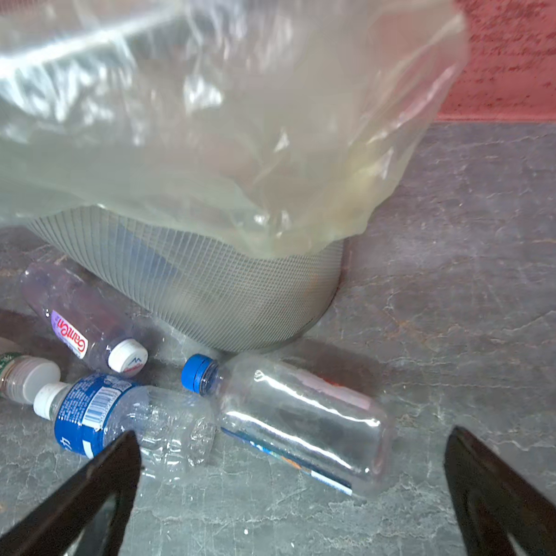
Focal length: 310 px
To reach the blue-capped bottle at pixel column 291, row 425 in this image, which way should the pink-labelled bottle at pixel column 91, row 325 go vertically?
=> Down
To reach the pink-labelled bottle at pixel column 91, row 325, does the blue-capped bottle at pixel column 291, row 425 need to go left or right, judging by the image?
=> Left
